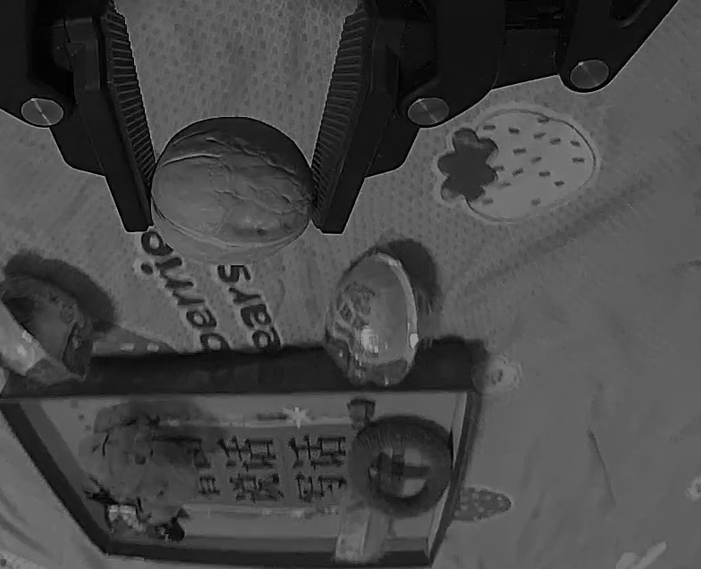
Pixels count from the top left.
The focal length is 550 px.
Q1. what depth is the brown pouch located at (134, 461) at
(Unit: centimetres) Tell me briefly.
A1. Roughly 31.7 cm from the viewpoint.

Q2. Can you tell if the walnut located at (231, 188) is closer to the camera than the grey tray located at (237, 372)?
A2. Yep

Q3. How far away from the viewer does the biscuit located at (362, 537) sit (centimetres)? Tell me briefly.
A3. 40.0 cm, roughly.

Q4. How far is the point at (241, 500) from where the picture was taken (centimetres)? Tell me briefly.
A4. Depth: 41.7 cm.

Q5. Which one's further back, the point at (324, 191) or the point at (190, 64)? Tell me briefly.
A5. The point at (190, 64).

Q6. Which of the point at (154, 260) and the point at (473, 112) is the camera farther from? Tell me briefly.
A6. The point at (154, 260), by depth.

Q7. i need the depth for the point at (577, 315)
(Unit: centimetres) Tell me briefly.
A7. About 29.9 cm.

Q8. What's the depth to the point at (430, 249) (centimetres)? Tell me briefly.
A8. Roughly 27.5 cm.

